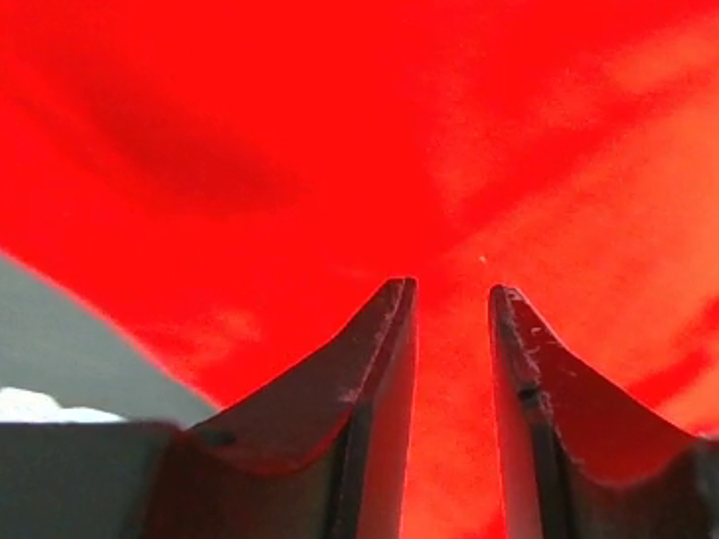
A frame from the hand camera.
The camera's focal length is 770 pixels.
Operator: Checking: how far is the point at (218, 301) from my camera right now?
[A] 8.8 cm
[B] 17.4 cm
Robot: B
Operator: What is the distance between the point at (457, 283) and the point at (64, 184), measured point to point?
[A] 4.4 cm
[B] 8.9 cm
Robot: B
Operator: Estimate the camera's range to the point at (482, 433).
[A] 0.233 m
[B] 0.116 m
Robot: A
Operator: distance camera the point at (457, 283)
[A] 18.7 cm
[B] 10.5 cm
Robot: A
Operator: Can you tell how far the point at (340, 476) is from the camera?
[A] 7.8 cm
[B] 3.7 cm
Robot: A
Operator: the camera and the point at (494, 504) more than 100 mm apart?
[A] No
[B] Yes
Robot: B
